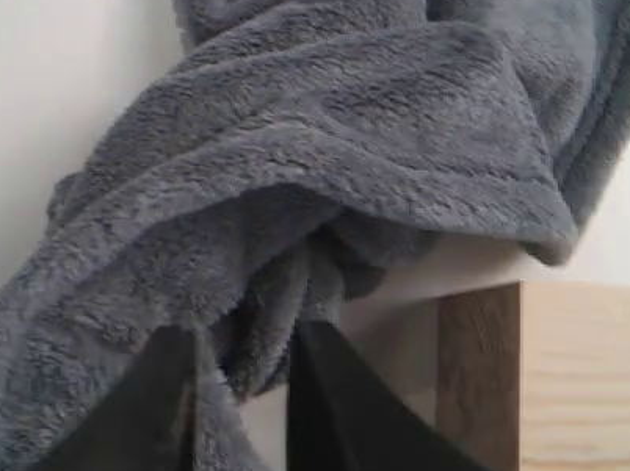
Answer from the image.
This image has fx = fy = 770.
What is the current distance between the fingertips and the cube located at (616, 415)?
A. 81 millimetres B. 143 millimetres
B

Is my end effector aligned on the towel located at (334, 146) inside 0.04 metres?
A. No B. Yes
B

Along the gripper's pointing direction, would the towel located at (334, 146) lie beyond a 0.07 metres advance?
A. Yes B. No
A

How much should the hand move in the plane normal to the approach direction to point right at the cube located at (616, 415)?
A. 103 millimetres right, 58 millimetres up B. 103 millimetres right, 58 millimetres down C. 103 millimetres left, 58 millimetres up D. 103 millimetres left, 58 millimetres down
B

